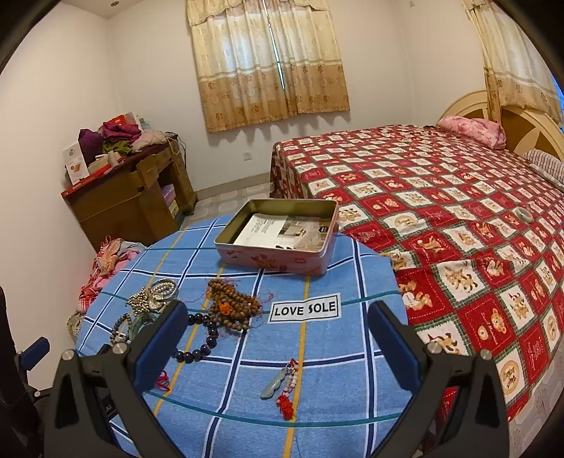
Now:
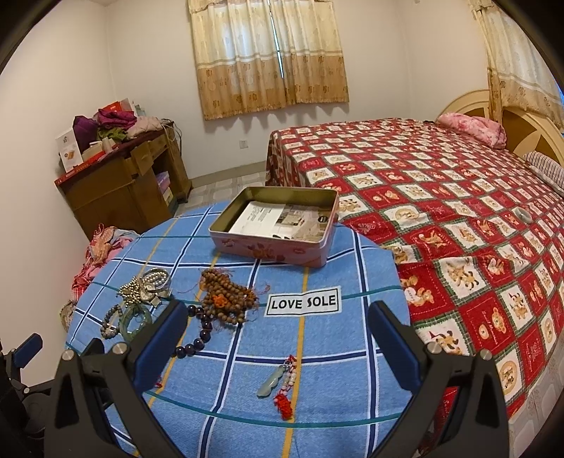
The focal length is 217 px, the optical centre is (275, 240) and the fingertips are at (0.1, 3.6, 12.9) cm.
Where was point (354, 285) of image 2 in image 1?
[353, 291]
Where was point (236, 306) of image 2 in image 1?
[241, 314]
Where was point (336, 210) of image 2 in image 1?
[336, 220]
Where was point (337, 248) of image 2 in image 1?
[337, 257]
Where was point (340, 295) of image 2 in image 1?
[340, 301]
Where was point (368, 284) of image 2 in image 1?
[367, 290]
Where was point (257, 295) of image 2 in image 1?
[261, 303]
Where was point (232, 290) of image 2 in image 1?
[237, 299]
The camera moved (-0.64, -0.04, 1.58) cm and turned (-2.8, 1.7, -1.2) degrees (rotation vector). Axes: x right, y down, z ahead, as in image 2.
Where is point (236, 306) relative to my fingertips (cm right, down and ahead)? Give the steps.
Same point in image 1: (241, 314)
Lens distortion: small
With the camera's turn undone = (241, 314) rotated by (2.8, -1.7, 1.2) degrees = (234, 302)
Disparity in y = 302 − 306 = -4 px, too small to triangulate
Estimated depth ≈ 26.0 cm
Right of the camera ≈ -4.9 cm
Down from the camera ≈ 8.3 cm
From the fingertips = (right, down, depth) − fingertips = (-4.9, 8.3, 26.0) − (0.1, 3.6, 12.9) = (-5.0, 4.7, 13.1) cm
Would the fingertips close on that exact spot? no
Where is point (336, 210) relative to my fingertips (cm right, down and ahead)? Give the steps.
Same point in image 1: (336, 220)
Lens distortion: small
With the camera's turn undone = (336, 220) rotated by (2.8, -1.7, 1.2) degrees = (330, 211)
Disparity in x = 330 − 336 = -6 px, too small to triangulate
Estimated depth ≈ 35.0 cm
Right of the camera ≈ 10.2 cm
Down from the camera ≈ -5.0 cm
From the fingertips = (right, down, depth) − fingertips = (10.2, -5.0, 35.0) − (0.1, 3.6, 12.9) = (10.1, -8.6, 22.1) cm
Would the fingertips close on that exact spot? no
